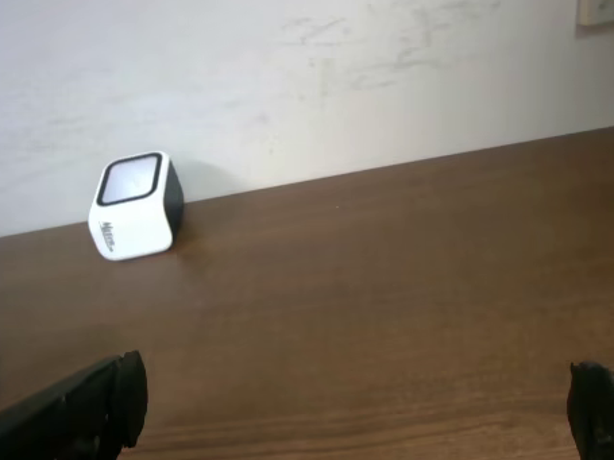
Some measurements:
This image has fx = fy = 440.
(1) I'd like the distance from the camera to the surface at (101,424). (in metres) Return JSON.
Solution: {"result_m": 0.088}
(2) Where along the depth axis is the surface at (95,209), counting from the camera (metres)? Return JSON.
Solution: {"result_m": 0.525}
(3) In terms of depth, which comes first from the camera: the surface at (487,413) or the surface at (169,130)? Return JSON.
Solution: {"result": "surface at (487,413)"}
